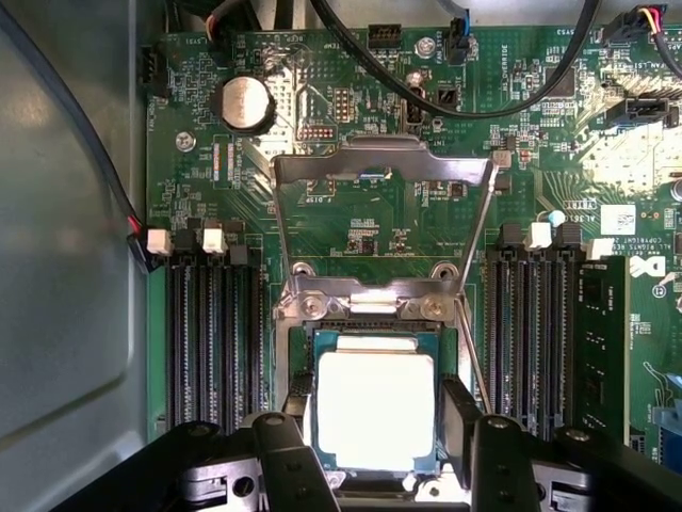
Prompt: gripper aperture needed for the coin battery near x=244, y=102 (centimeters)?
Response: Approximately 2.4 centimeters.

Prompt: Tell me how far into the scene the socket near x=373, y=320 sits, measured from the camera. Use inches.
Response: Depth: 6.3 inches.

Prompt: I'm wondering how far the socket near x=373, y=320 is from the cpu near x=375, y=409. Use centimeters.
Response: Approximately 3.2 centimeters.

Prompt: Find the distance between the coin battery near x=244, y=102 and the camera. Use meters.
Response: Maybe 0.162 meters.

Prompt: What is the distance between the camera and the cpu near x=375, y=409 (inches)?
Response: Roughly 5.9 inches.

